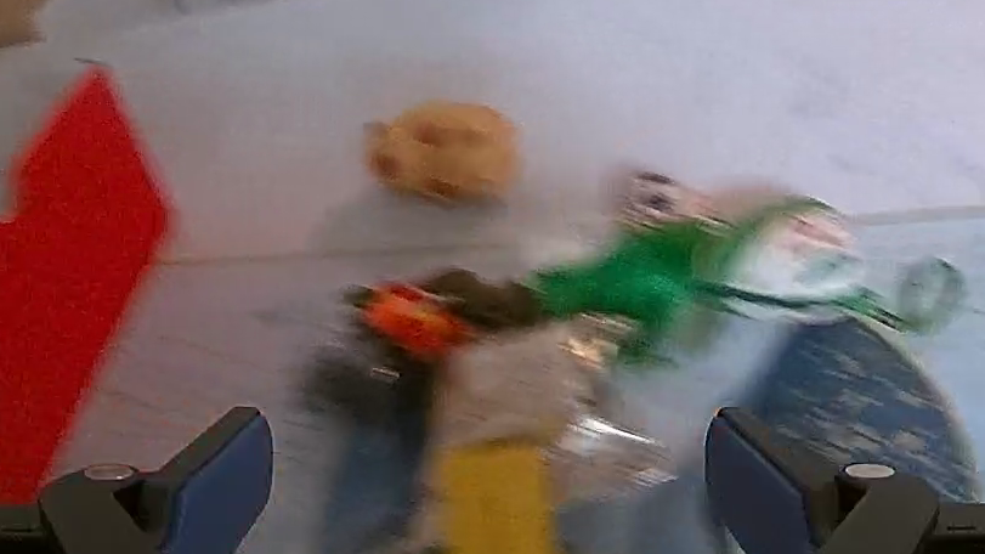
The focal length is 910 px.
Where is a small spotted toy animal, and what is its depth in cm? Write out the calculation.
Pixel: (441, 150)
Edges: (367, 152), (516, 152)
Size in pixels = 516 - 367 = 149 px
Actual size ≈ 7.5 cm
Distance from the camera = focal length * actual size / size in pixels = 910 * 7.5 / 149 = 45.8 cm
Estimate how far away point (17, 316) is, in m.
0.36
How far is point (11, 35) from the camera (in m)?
0.78
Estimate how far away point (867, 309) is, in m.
0.33
